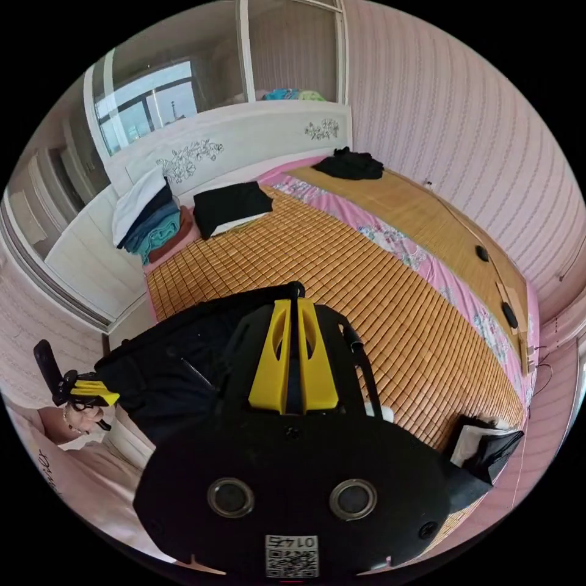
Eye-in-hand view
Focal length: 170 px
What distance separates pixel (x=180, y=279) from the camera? 57.8 cm.
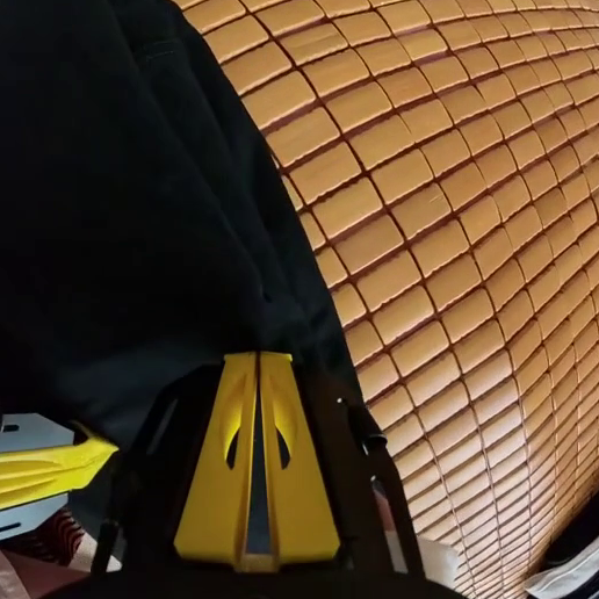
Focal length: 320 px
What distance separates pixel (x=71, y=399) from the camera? 14.4 cm.
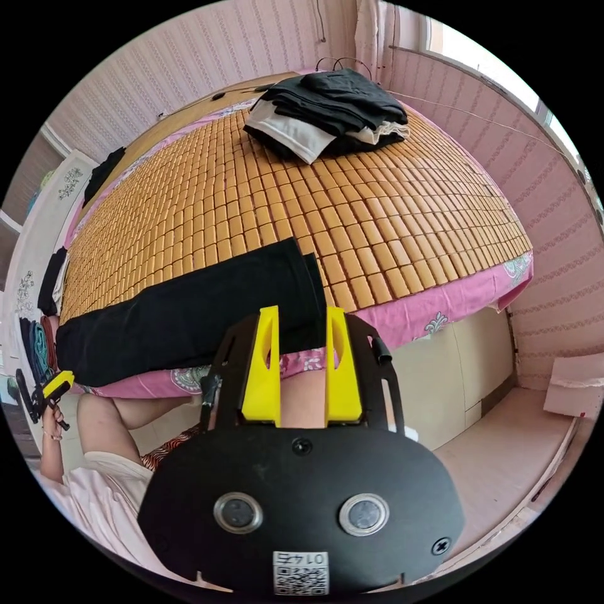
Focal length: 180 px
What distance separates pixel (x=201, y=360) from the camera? 22.3 cm.
